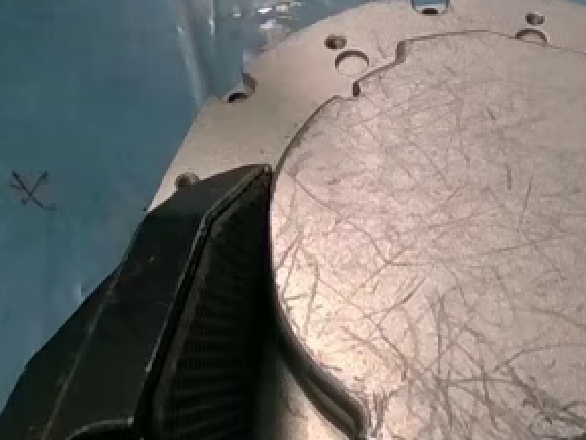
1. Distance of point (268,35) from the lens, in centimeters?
~17.7 centimeters
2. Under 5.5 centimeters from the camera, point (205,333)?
no
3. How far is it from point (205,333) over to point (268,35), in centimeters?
~11.2 centimeters
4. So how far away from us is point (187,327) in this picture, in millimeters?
~73 millimeters
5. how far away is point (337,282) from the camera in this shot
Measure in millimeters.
~90 millimeters
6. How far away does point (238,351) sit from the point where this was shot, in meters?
~0.087 meters
